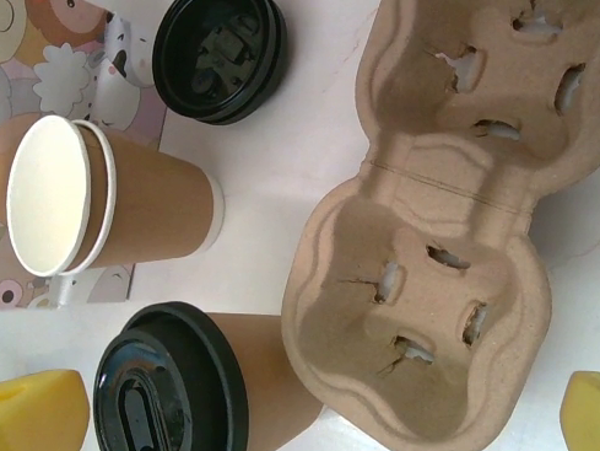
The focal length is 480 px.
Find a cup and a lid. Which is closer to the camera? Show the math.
Cup: pixel (95, 199), depth ~ 24.3 cm
Lid: pixel (220, 44), depth ~ 30.7 cm
Depths: 24.3 < 30.7
Closer: cup
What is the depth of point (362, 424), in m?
0.198
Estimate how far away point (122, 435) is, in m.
0.203
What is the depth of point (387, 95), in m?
0.208
